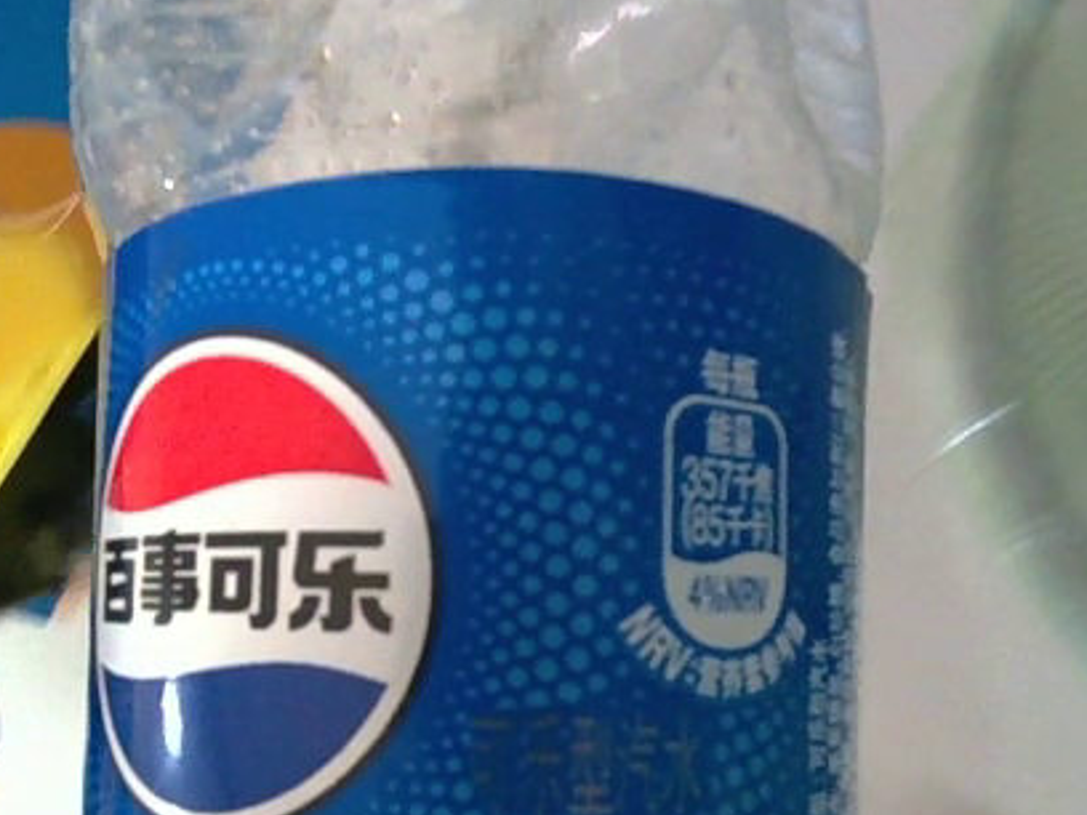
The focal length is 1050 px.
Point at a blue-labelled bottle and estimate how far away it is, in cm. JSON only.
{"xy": [486, 206], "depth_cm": 6.7}
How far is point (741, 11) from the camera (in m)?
0.078
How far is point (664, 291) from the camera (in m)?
0.068
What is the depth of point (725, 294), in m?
0.071
